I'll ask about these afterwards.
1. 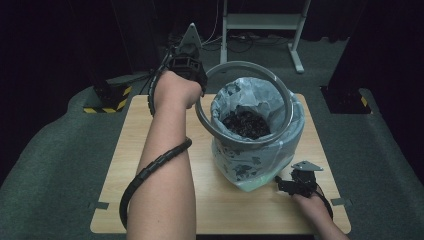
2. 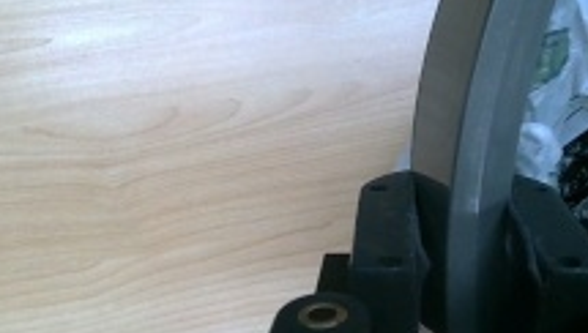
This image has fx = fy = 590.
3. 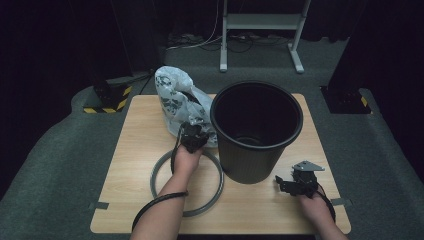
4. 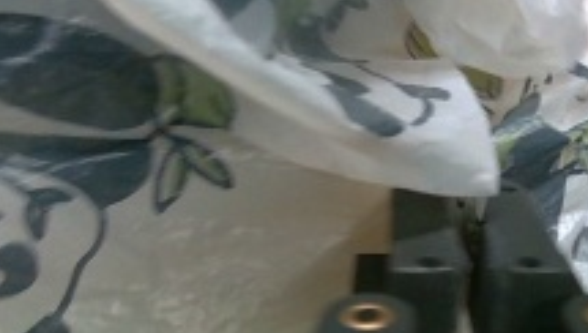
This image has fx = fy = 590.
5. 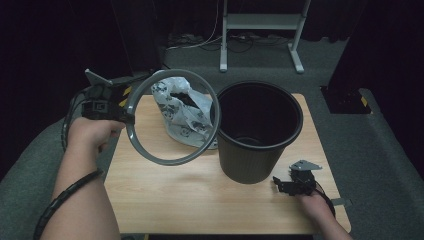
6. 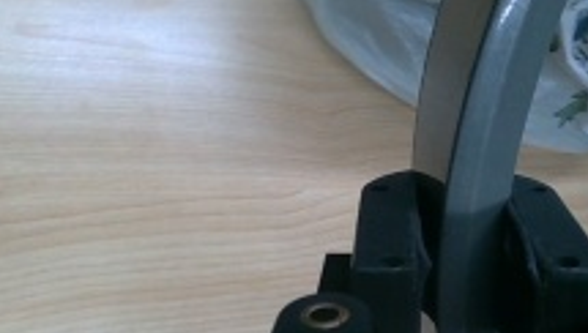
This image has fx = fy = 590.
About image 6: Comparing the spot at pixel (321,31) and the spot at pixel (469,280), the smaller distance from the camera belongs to the spot at pixel (469,280).
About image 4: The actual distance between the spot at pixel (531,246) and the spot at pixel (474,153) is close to 2 centimetres.
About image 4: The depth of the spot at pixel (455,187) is 9 centimetres.
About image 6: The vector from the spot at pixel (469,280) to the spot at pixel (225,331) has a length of 27 centimetres.
